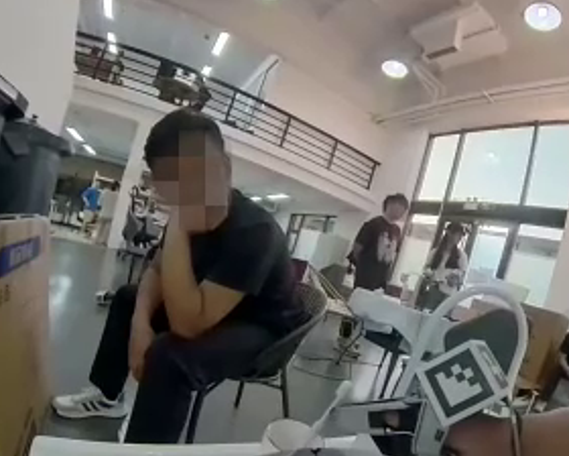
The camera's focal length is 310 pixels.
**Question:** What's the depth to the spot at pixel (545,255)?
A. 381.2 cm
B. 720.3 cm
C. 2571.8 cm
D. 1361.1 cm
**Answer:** A. 381.2 cm

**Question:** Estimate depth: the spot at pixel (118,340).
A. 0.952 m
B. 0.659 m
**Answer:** A. 0.952 m

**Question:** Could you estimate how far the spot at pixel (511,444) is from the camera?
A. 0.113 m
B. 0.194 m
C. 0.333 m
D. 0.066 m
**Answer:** B. 0.194 m

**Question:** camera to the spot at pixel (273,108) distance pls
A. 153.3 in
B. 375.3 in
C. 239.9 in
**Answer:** C. 239.9 in

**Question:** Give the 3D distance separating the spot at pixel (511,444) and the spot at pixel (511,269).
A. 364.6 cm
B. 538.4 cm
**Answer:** B. 538.4 cm

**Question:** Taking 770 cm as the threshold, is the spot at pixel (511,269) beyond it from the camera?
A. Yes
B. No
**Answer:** B. No

